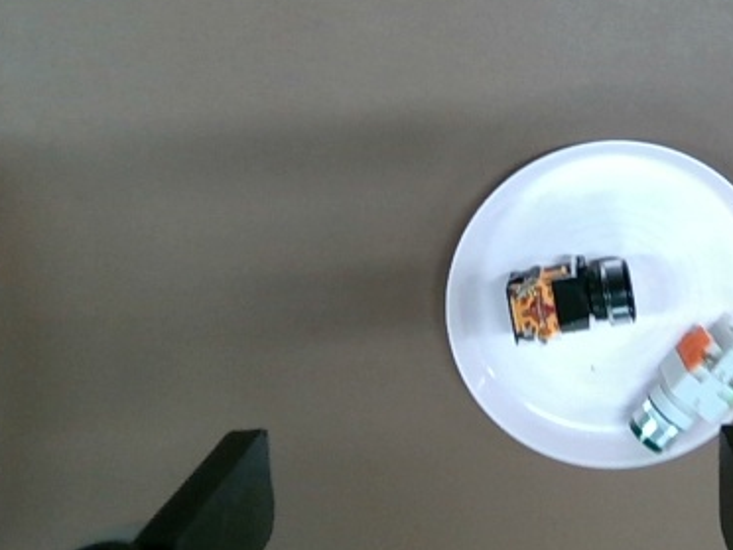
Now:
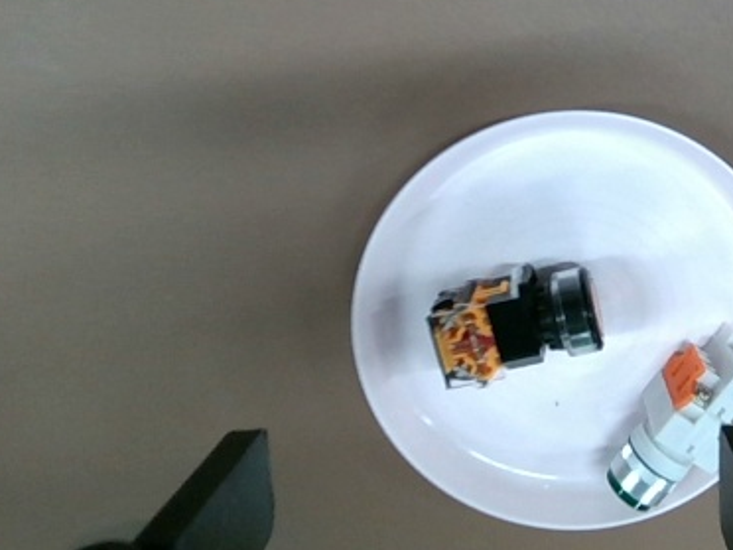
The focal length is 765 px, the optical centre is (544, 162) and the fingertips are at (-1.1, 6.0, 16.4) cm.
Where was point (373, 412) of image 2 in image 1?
[456, 365]
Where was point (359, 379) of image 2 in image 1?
[448, 338]
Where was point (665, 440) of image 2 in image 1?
[678, 394]
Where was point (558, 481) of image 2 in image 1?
[591, 430]
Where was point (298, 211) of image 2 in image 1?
[408, 209]
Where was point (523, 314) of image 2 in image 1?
[578, 290]
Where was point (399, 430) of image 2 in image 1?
[473, 381]
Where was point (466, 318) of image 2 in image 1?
[534, 290]
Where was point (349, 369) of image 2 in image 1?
[441, 330]
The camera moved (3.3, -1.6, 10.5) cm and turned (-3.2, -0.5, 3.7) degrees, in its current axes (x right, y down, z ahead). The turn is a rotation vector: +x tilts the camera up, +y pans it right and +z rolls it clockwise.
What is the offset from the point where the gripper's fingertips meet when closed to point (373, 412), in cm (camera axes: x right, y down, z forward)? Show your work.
In image 1: (456, 365)
Lens distortion: small
With the camera's turn undone = (456, 365) rotated by (3.2, 0.5, -3.7) degrees = (476, 325)
Shift in x = 476 − 373 = 103 px
Pixels from centre = 476 − 544 = -68 px
Depth = (focal length × move right − pixels from centre × move ahead) / shift = (765 × 3.3 − (-68) × 10.5) / 103 = (2524.5 − (-714)) / 103 = 3238.5 / 103 = 31.4 cm
Right of the camera = (x − centre x) × depth / focal length = (373 − 544) × 31.4 / 765 = -7.0 cm
Down from the camera = (y − centre y) × depth / focal length = (412 − 162) × 31.4 / 765 = 10.3 cm
Offset = (right, down, depth) − fingertips = (-7.0, 10.3, 31.4) − (-1.1, 6.0, 16.4) = (-5.9, 4.3, 15.0) cm
Between the fingers? no
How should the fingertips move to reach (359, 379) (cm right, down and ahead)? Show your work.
In image 1: (448, 338)
Lens distortion: small
With the camera's turn undone = (448, 338) rotated by (3.2, 0.5, -3.7) degrees = (466, 299)
Shift in x = 466 − 359 = 107 px
Pixels from centre = 466 − 544 = -78 px
Depth = (focal length × move right − pixels from centre × move ahead) / shift = (765 × 3.3 − (-78) × 10.5) / 107 = (2524.5 − (-819)) / 107 = 3343.5 / 107 = 31.2 cm
Right of the camera = (x − centre x) × depth / focal length = (359 − 544) × 31.2 / 765 = -7.5 cm
Down from the camera = (y − centre y) × depth / focal length = (379 − 162) × 31.2 / 765 = 8.9 cm
Offset = (right, down, depth) − fingertips = (-7.5, 8.9, 31.2) − (-1.1, 6.0, 16.4) = (-6.4, 2.9, 14.8) cm
Between the fingers? no
